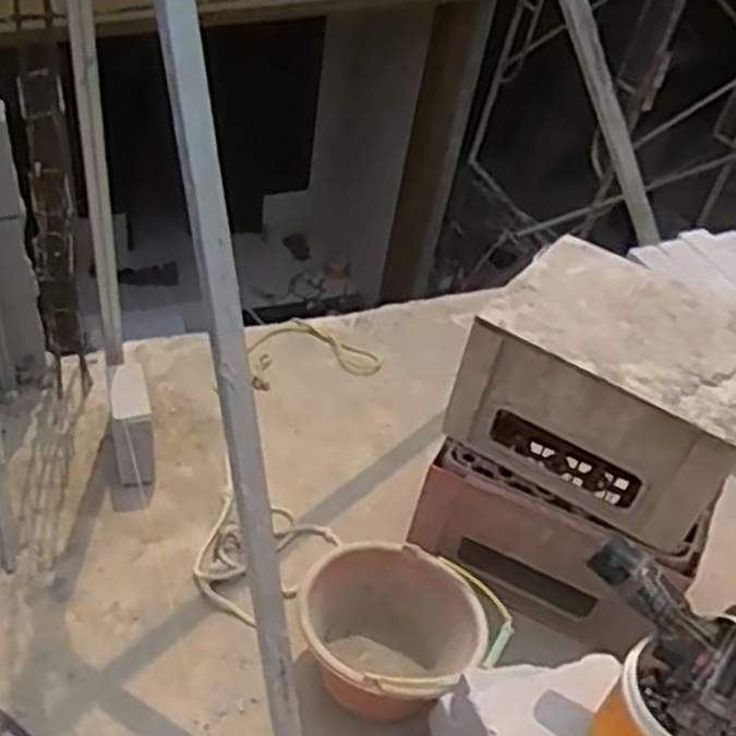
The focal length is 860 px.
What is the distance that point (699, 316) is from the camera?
4.775ft

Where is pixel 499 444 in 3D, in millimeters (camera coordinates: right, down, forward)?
(211, 136, 1535)

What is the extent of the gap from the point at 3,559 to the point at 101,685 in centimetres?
33.1

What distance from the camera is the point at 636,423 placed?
4.433 ft

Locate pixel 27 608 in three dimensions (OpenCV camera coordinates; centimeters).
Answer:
(-63.8, 45.2, 148.5)

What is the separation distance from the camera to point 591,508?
1495mm

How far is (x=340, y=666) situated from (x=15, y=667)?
57.8 cm

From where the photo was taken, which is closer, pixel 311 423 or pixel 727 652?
pixel 727 652

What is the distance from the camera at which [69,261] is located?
174.6cm

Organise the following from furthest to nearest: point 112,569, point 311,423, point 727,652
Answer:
point 311,423, point 112,569, point 727,652

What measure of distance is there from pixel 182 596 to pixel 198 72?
95.6cm

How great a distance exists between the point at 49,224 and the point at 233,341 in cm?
81.1

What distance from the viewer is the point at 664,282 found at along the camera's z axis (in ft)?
4.96

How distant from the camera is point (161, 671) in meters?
1.43

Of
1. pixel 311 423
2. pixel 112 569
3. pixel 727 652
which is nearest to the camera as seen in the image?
pixel 727 652

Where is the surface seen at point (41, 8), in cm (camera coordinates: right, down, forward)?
(-55.2, -60.3, 140.5)

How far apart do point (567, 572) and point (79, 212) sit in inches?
44.69

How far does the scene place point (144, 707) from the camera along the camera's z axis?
1376 mm

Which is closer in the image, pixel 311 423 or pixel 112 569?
pixel 112 569

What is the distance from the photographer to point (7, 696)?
1.34m

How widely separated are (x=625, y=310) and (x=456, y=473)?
1.216 ft

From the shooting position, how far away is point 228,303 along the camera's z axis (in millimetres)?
1008
